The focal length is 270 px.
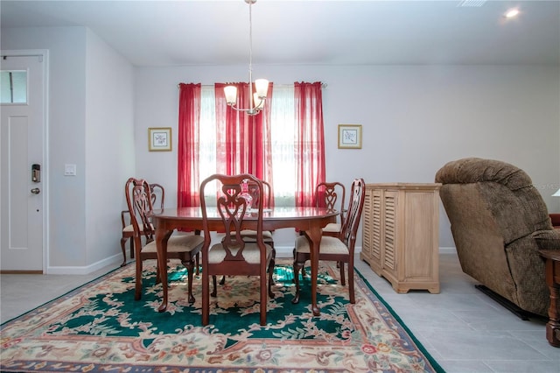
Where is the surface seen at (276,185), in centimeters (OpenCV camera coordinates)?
(-4, -2, 385)

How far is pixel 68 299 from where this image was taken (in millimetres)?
2217

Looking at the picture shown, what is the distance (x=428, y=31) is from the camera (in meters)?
3.04

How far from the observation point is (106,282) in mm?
2641

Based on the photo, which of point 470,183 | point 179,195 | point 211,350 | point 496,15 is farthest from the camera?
point 179,195

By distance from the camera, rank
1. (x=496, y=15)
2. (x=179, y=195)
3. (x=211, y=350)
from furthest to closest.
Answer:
(x=179, y=195)
(x=496, y=15)
(x=211, y=350)

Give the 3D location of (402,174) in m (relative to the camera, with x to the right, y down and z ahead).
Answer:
(1.81, -0.17, 3.93)

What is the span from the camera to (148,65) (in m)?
3.92

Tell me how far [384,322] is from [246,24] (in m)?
3.11

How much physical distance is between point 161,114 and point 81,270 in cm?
229

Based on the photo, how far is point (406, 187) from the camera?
2.34 m

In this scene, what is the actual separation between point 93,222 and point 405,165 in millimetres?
4162

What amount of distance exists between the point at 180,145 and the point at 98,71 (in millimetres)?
1261

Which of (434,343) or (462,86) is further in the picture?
(462,86)

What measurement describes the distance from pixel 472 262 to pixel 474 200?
0.66 m

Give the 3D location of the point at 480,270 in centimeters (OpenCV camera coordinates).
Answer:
(167, 69, 221)

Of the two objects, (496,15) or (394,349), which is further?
(496,15)

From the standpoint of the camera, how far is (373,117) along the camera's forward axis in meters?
3.92

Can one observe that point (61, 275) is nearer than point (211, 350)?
No

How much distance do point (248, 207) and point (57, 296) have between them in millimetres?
1803

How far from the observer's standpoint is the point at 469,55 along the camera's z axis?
11.8 ft

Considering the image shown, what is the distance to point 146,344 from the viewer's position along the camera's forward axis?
156 cm

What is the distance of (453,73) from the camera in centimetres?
391
